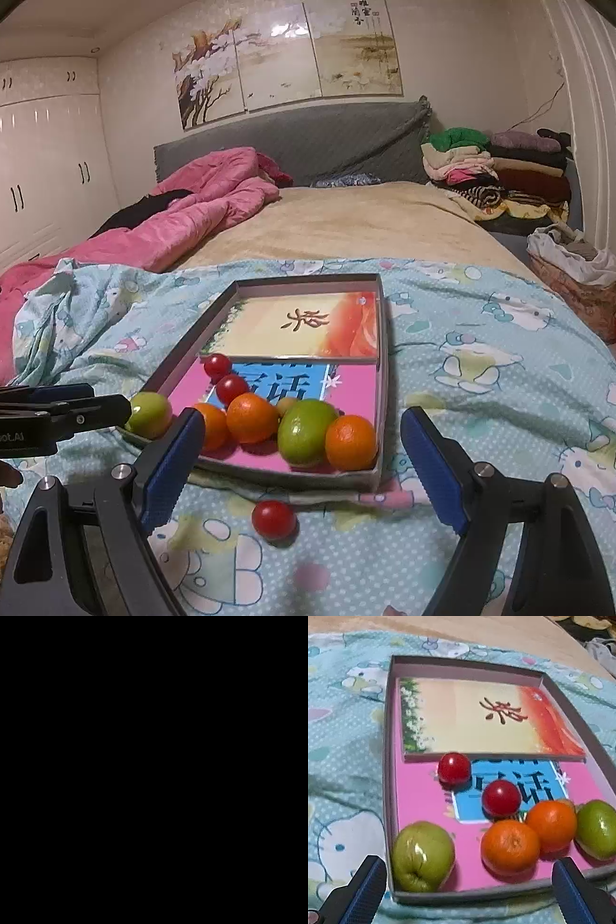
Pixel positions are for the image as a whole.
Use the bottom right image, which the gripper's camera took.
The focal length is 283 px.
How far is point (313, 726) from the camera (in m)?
0.243
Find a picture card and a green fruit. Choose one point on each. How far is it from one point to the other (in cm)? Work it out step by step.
Picture card: pixel (490, 716), depth ≈ 31.2 cm
Green fruit: pixel (423, 862), depth ≈ 15.4 cm
Difference across the image ≈ 13.1 cm
Depth difference = 31.2 − 15.4 = 15.8 cm
Distance = √(difference across the image² + depth difference²) = √(13.1² + 15.8²) = 20.5 cm
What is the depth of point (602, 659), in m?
1.269
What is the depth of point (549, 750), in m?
0.297
